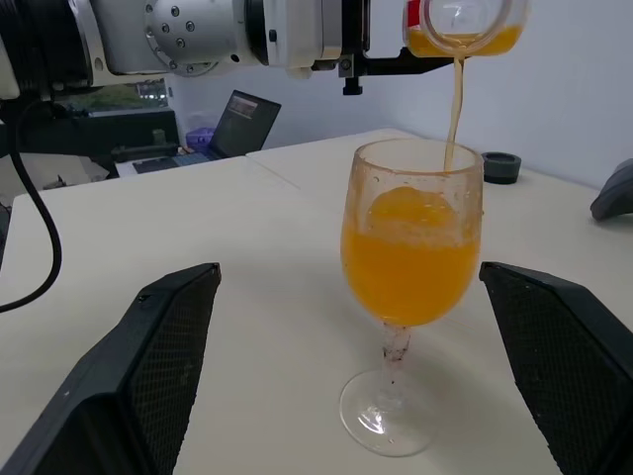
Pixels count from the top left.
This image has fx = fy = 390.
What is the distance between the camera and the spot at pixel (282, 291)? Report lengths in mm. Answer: 369 millimetres
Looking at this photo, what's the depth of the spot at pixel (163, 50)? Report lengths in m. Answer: 0.241 metres
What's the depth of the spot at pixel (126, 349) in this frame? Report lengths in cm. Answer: 6.2 centimetres
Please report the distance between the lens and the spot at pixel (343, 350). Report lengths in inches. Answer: 11.9 inches
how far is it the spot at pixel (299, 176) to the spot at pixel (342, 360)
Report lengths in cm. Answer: 41.8 centimetres
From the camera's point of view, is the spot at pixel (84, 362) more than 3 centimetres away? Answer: yes
